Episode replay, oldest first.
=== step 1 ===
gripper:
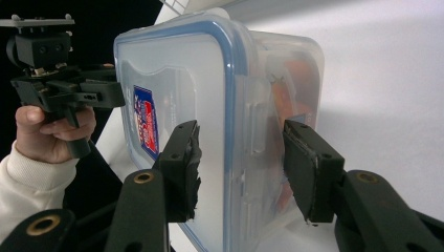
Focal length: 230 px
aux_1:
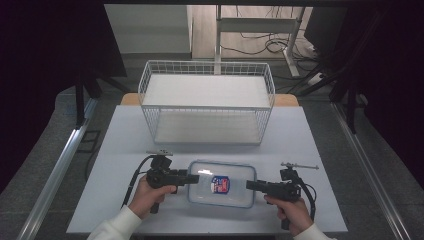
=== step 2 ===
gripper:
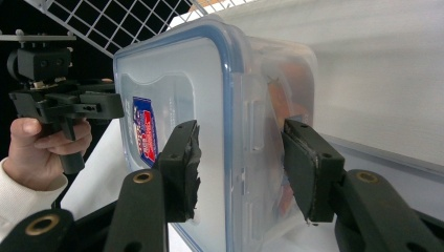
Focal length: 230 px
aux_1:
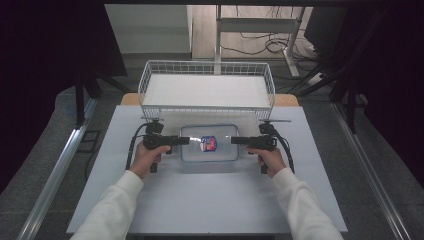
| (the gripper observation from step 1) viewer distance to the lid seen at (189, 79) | 10.7 centimeters |
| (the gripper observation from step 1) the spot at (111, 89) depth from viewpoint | 20.6 centimeters |
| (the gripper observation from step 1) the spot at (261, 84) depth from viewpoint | 8.1 centimeters |
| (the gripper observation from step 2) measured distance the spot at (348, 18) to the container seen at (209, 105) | 16.3 centimeters |
